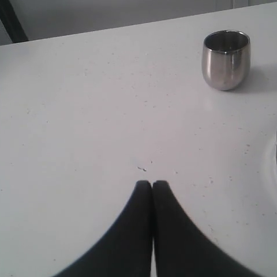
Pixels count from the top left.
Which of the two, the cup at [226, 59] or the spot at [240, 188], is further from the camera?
cup at [226, 59]
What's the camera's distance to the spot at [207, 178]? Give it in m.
0.343
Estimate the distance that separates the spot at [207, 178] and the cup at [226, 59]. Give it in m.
0.184
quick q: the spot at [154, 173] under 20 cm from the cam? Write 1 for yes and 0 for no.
0
